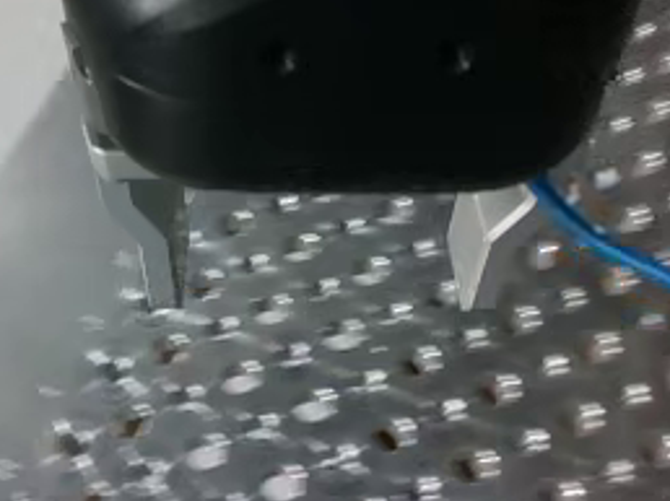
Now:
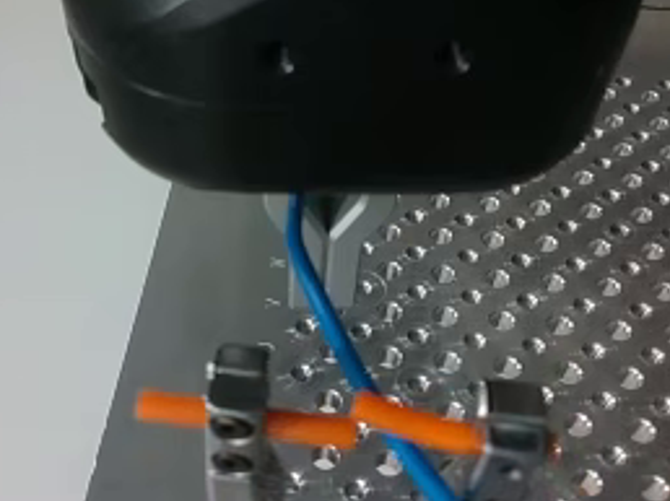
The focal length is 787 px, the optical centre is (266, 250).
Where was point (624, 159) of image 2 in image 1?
out of view
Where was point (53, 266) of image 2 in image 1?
out of view
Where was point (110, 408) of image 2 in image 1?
out of view
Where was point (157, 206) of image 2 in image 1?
out of view
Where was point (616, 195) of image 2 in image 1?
out of view
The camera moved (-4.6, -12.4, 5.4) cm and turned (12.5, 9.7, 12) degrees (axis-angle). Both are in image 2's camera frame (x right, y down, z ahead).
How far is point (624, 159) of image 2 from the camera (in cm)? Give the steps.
In image 1: out of view, so can't triangulate
Estimated depth ≈ 34.2 cm
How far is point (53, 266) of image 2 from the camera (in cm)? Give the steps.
In image 1: out of view, so can't triangulate
Estimated depth ≈ 30.8 cm
